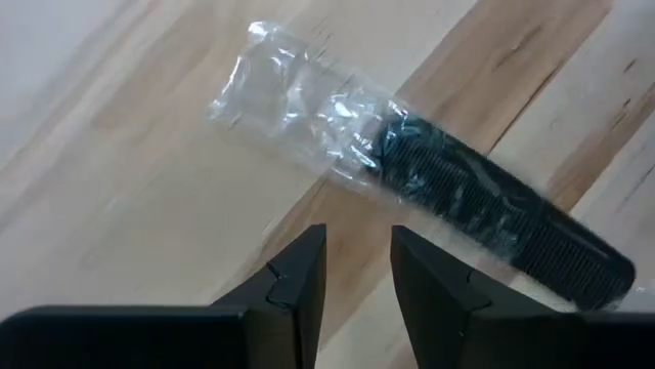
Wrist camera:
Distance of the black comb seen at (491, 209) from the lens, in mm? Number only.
131
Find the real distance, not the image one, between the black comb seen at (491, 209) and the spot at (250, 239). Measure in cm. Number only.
9.4
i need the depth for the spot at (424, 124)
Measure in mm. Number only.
126
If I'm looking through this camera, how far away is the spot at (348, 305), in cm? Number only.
12.5
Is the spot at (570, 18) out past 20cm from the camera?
no
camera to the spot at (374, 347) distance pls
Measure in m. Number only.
0.127
